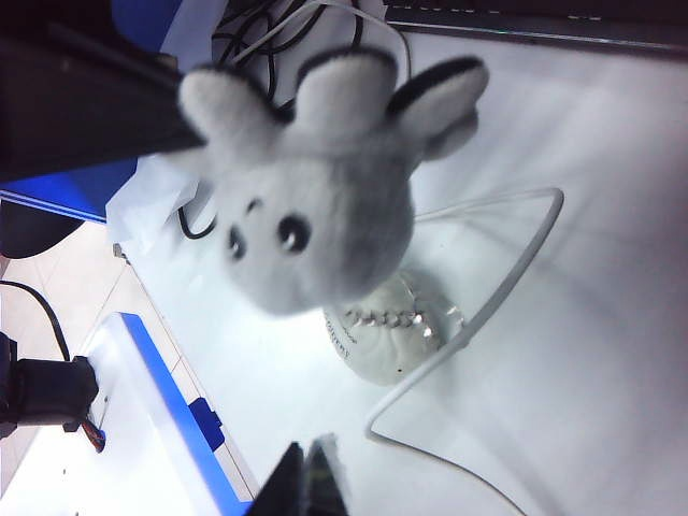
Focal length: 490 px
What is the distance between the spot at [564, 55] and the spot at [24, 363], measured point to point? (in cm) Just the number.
49
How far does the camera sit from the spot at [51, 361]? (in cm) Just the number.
47
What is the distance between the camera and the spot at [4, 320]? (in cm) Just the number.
272
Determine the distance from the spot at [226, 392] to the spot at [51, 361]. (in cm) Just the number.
22
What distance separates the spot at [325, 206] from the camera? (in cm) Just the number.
12
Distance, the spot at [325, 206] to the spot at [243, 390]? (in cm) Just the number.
27
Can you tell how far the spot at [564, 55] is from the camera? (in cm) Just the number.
25
